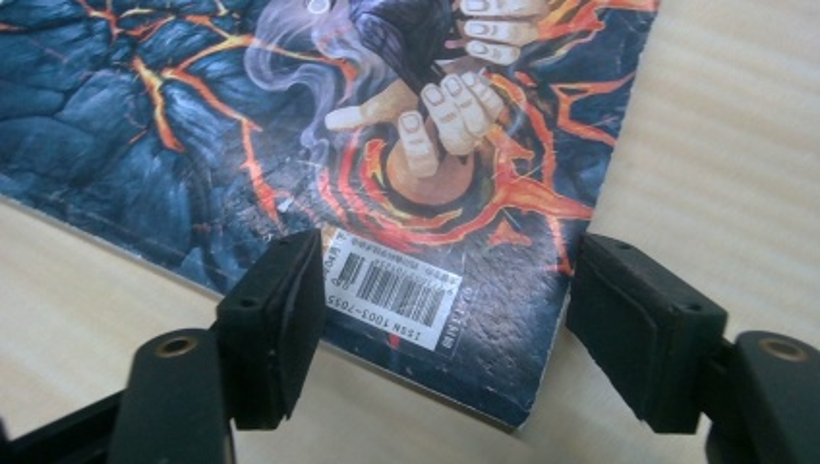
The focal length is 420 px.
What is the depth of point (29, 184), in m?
0.116
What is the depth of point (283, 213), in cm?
10.0
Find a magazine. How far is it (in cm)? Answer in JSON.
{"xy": [291, 116], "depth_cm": 11.3}
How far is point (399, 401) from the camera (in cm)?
10.4
